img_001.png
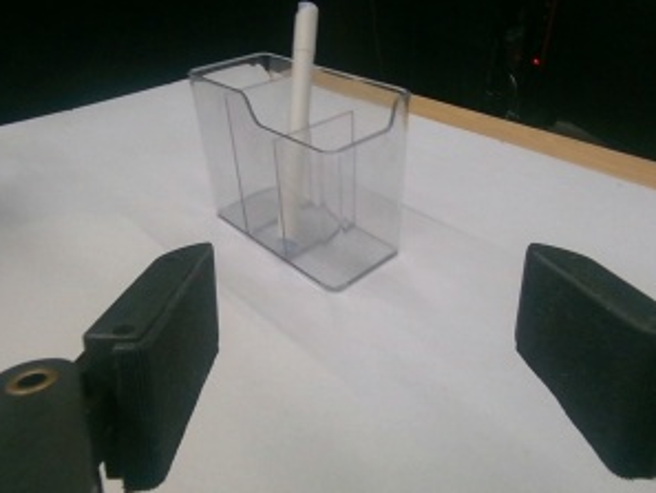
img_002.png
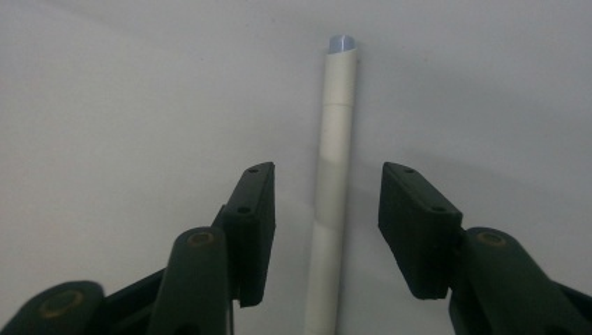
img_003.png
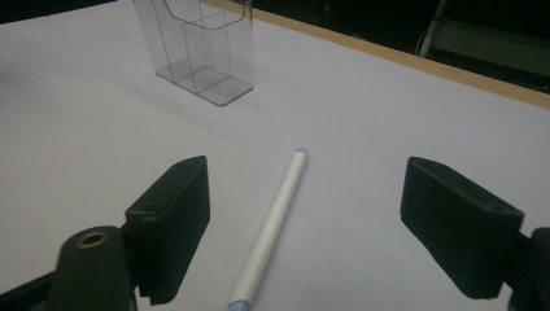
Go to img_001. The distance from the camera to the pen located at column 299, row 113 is 29.9 cm.
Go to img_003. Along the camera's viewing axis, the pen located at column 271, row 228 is 19.9 cm out.
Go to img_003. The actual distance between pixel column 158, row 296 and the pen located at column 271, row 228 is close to 13.5 cm.
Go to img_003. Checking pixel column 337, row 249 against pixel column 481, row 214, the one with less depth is pixel column 481, row 214.
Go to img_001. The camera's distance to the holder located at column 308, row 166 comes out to 23.5 cm.
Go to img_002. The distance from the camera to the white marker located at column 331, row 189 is 12.7 cm.
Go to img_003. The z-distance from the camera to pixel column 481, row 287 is 6.8 cm.
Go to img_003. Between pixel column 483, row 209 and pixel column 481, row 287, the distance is 2.0 cm.
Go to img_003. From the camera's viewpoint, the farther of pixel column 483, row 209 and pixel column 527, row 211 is pixel column 527, row 211.
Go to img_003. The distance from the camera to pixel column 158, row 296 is 6.7 cm.
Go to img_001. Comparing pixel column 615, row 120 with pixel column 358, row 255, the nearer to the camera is pixel column 358, row 255.
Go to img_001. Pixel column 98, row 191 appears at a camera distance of 38.0 cm.
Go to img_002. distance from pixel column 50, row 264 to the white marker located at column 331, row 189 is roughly 13.5 cm
